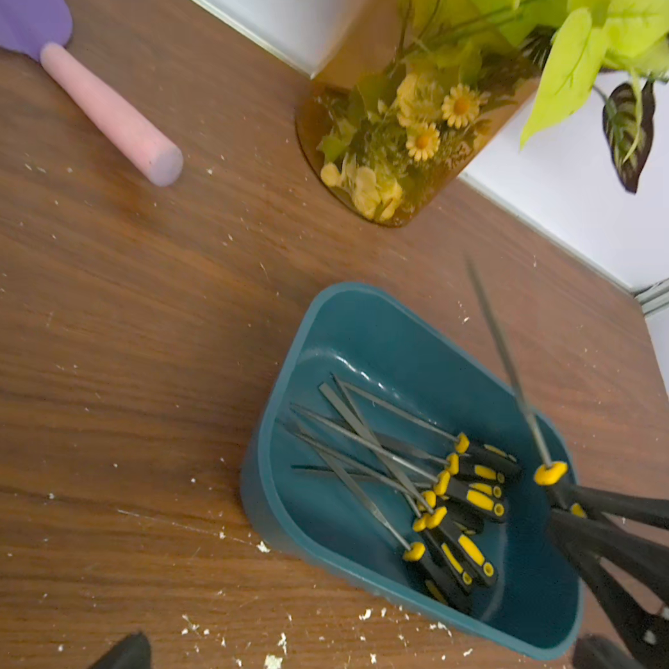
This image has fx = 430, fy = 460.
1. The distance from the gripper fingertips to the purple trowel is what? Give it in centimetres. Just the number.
38.7
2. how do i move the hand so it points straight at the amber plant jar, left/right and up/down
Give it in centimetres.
4.9 to the right, then 13.9 up
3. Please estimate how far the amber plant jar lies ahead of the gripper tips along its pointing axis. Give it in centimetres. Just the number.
30.3
